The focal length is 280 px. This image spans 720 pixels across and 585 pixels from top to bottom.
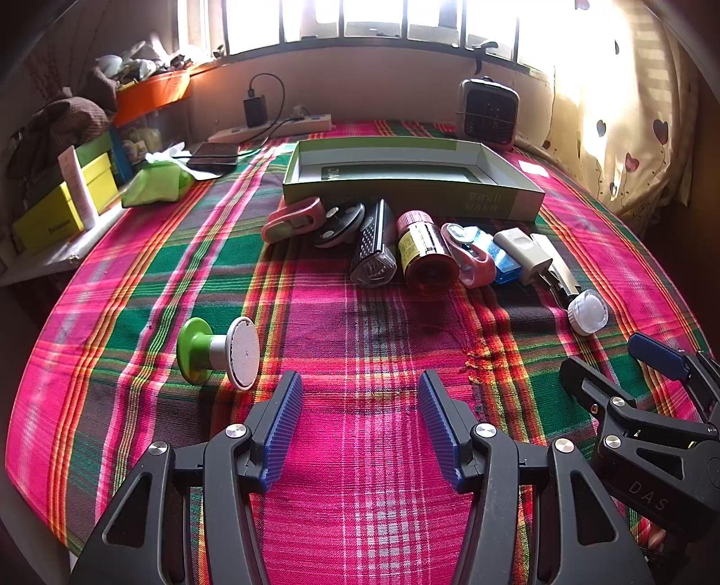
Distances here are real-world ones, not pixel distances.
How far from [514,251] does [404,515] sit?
17.2 cm

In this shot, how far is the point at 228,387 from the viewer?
0.403 feet

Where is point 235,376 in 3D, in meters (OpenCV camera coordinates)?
(-0.052, 0.030, 0.106)

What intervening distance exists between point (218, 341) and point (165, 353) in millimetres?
65

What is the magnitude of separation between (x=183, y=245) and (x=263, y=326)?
0.452 feet

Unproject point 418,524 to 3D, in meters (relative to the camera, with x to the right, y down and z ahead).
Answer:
(0.023, 0.086, 0.083)

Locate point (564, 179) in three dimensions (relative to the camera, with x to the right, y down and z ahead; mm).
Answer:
(371, -228, 360)

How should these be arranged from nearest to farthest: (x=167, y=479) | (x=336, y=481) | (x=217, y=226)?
(x=167, y=479) → (x=336, y=481) → (x=217, y=226)

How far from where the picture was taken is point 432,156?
0.315 meters

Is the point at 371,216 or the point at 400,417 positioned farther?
the point at 371,216

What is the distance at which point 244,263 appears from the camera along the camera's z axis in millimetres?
189

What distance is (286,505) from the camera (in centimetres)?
8.8

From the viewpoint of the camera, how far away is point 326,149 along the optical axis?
30.0 centimetres

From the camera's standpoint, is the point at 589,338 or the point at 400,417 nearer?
the point at 400,417

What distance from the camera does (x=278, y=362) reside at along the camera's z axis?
0.442ft

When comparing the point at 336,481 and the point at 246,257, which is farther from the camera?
the point at 246,257

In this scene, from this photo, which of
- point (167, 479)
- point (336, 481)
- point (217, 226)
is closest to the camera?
point (167, 479)

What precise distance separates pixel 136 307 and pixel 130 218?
213 mm

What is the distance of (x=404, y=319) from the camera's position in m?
0.152

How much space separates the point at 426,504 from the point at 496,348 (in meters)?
0.089

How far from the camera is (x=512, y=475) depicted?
0.053 meters

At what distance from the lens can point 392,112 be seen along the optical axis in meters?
0.535
